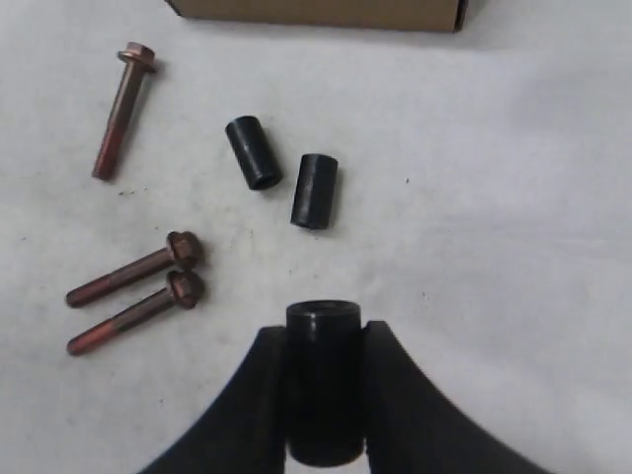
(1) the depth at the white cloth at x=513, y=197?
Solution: 21.7 cm, roughly.
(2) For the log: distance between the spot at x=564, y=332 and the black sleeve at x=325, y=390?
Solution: Around 14.5 cm, point to point.
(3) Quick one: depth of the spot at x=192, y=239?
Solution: Estimated at 22.6 cm.
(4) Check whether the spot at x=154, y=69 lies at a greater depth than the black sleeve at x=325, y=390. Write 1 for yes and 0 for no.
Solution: 1
